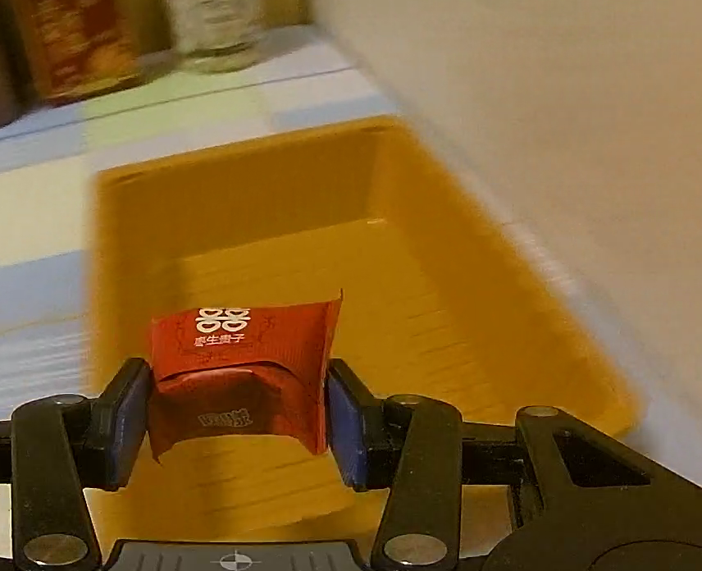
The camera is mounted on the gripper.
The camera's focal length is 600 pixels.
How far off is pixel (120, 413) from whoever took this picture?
Roughly 102 millimetres
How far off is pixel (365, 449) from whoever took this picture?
Roughly 101 millimetres
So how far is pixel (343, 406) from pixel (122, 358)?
Roughly 183 millimetres
